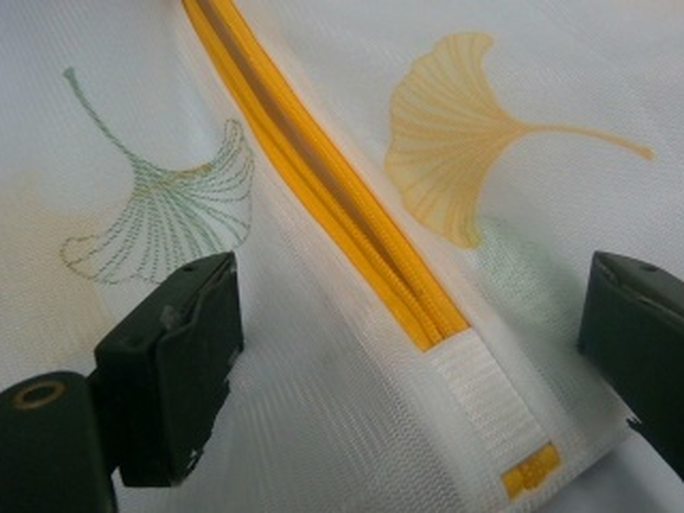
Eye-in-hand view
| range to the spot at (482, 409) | 8 centimetres |
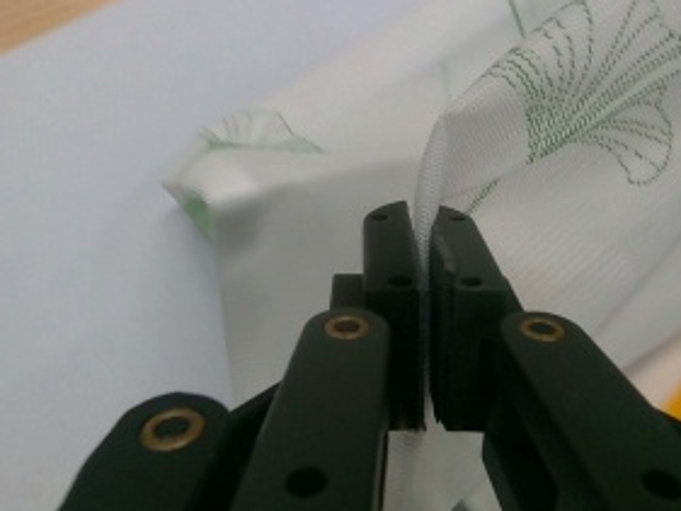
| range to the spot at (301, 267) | 16 centimetres |
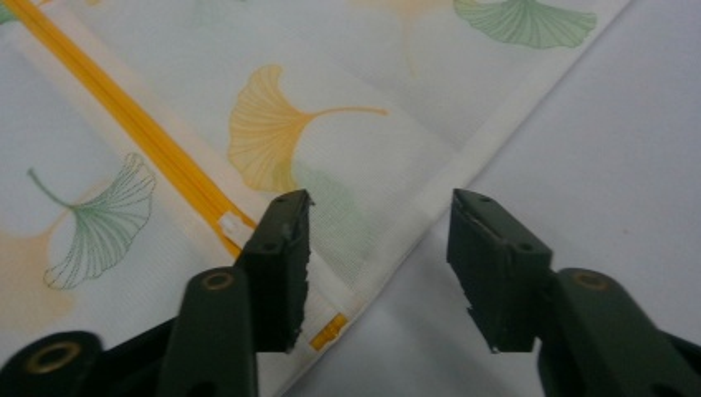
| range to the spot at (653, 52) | 15 centimetres |
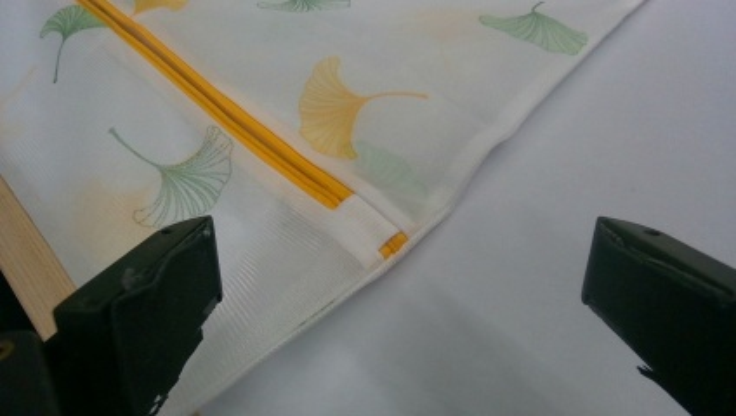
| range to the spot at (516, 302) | 15 centimetres |
